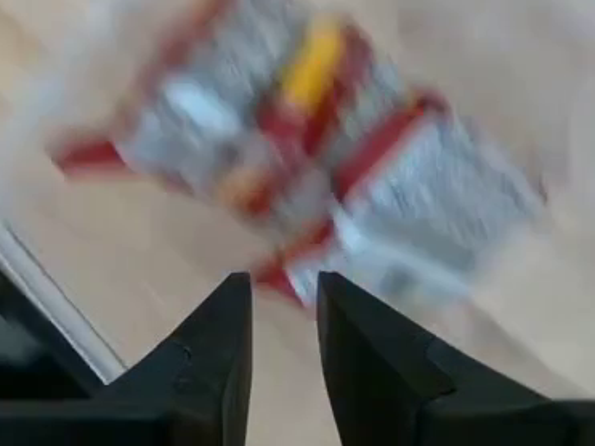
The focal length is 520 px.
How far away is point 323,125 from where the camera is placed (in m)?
0.20

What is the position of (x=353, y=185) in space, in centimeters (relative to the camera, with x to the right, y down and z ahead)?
(2.1, -1.5, 20.9)

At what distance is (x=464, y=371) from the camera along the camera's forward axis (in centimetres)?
6.9

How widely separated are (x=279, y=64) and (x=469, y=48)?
0.13 metres

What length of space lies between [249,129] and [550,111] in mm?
169

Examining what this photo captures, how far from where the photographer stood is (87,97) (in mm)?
322

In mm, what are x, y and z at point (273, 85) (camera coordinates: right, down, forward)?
(-10, -52, 195)

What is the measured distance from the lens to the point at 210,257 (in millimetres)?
321

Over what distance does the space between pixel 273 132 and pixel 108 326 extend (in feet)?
0.69

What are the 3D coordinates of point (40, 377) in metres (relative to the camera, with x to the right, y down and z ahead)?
(-0.181, 0.109, 0.352)

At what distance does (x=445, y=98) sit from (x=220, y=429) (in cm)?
25.3

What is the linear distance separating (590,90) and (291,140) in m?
0.17

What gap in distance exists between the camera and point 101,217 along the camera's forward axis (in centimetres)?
33.1

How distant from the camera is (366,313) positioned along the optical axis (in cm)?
8.8

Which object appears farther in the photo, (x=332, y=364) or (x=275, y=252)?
(x=275, y=252)

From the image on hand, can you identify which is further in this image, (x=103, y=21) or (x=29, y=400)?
(x=29, y=400)

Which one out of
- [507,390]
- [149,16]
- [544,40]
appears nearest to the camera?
[507,390]

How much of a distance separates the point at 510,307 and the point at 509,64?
128mm

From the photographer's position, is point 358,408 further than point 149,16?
No

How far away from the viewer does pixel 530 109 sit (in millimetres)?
280

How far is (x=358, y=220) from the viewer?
21.2 centimetres

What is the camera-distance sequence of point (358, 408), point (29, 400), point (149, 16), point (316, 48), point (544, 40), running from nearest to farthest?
point (358, 408), point (316, 48), point (544, 40), point (149, 16), point (29, 400)

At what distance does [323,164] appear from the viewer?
0.21 meters
